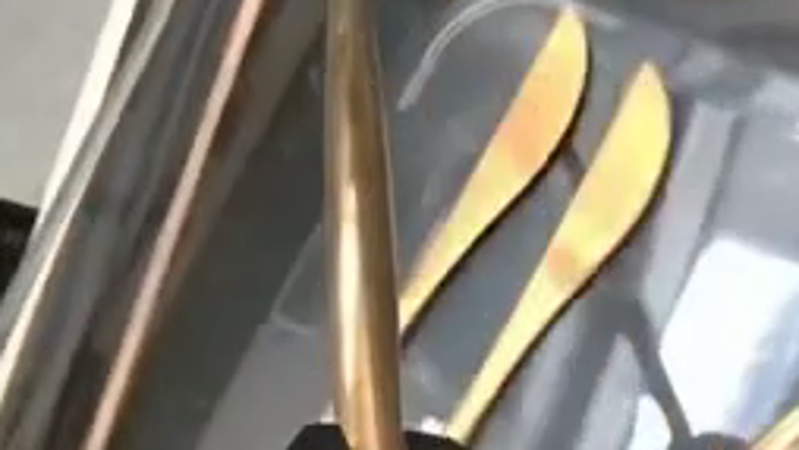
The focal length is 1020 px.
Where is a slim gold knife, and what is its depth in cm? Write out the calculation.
Position in the image: (533, 130)
Edge pixels: (430, 305), (587, 32)
Apparent span = √((587 − 430)² + (305 − 32)²) = 315 px
Real span ≈ 7.4 cm
Distance from the camera = focal length × real span ÷ apparent span = 1020 × 7.4 ÷ 315 = 24.0 cm
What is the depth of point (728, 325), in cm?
21.6
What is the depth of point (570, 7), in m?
0.24
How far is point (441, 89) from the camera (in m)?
0.25
